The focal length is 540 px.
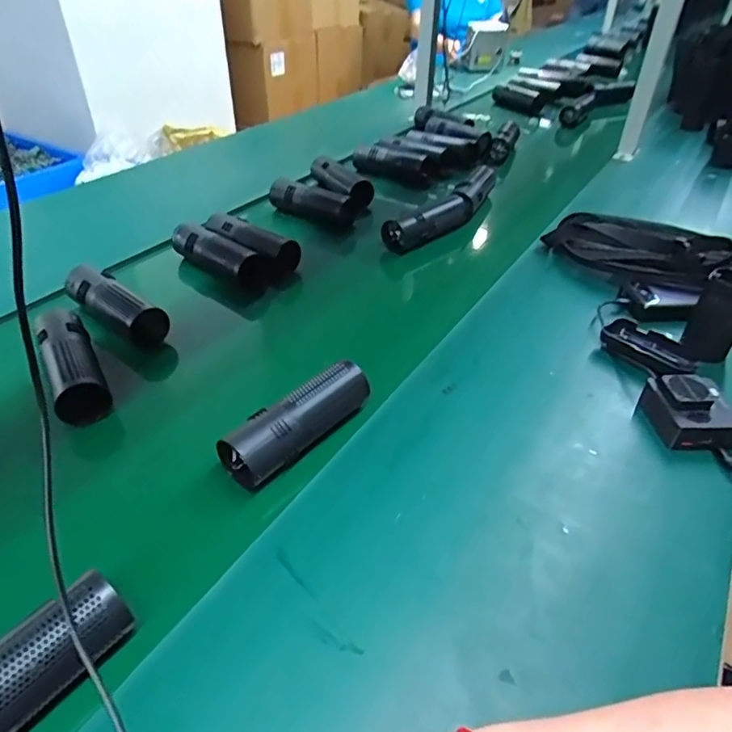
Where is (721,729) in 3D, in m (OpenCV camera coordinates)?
(0.190, 0.195, 0.291)

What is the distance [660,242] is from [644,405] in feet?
1.28

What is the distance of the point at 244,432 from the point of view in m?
0.51

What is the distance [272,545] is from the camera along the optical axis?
1.508 feet

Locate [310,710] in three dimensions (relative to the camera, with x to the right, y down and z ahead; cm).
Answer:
(-3.7, 23.0, 36.4)

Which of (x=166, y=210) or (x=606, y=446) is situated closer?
(x=606, y=446)

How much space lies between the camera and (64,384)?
0.57m

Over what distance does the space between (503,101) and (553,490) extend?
1659mm

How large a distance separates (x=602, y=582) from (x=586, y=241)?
612 mm

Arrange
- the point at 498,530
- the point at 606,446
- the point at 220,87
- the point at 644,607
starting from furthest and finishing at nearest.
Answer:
1. the point at 220,87
2. the point at 606,446
3. the point at 498,530
4. the point at 644,607

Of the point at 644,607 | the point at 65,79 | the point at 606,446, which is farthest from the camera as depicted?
the point at 65,79

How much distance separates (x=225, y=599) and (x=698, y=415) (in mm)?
479

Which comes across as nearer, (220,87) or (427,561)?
(427,561)

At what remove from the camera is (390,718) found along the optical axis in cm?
36.6

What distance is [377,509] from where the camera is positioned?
0.50m

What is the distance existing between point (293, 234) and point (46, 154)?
4.894 ft

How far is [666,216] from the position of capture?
4.073 ft

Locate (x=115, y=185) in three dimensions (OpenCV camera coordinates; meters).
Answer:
(-0.889, -0.642, 1.933)

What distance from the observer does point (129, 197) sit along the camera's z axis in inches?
77.52

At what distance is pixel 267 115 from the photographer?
8.196ft

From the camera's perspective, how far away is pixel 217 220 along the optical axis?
89.9 cm

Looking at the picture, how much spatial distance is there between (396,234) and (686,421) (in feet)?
1.79

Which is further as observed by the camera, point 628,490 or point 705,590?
point 628,490
